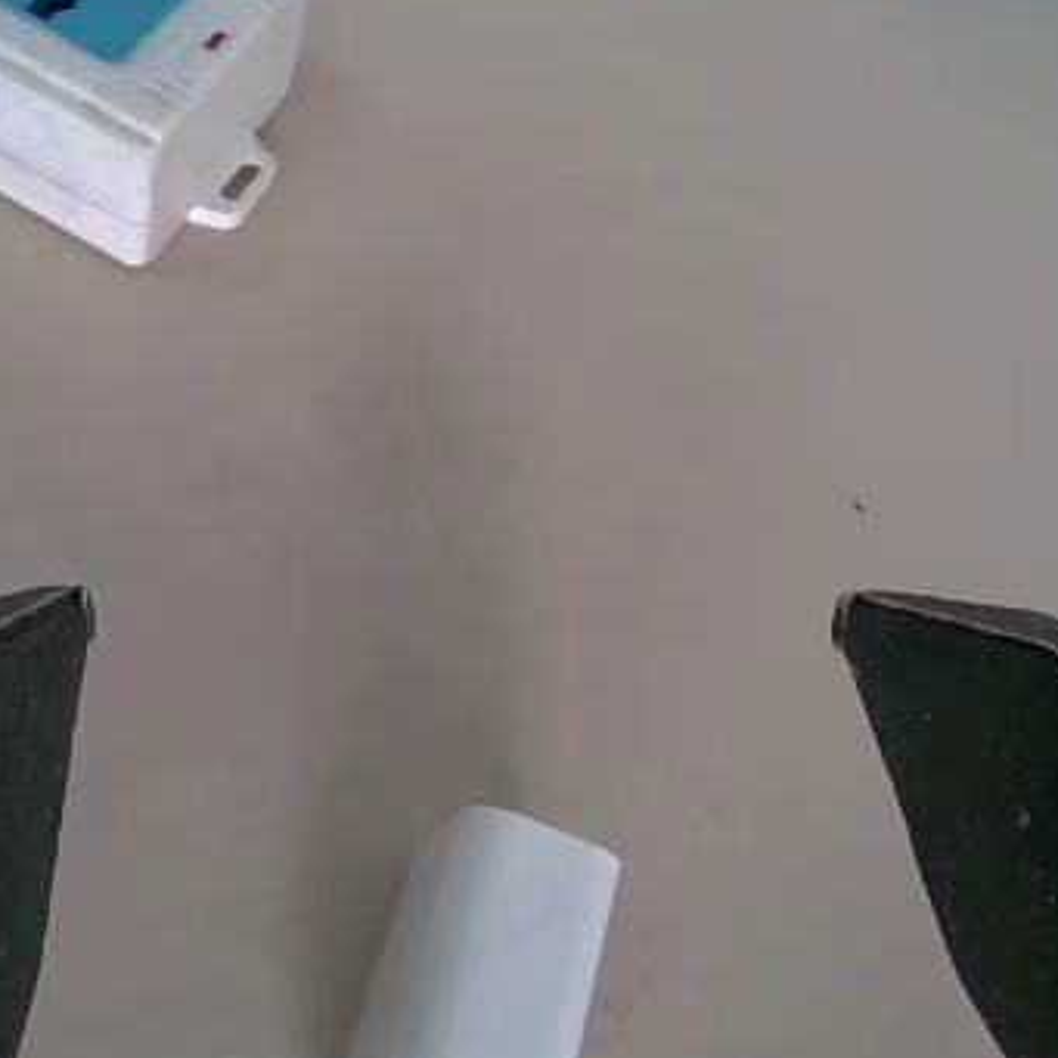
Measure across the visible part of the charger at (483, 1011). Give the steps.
Physical size ~ 3.1 cm
Edge pixels: (373, 975), (582, 1044)
Size in the image = sqrt((582 - 373)**2 + (1044 - 975)**2) = 220 px
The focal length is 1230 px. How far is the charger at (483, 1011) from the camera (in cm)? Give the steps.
Depth = focal length * physical size / size in the image = 1230 * 3.1 / 220 = 17.3 cm
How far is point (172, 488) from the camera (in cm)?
21.6
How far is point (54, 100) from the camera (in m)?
0.200
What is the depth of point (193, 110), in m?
0.207
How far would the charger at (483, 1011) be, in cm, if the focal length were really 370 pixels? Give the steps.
Depth = focal length * physical size / size in the image = 370 * 3.1 / 220 = 5.2 cm
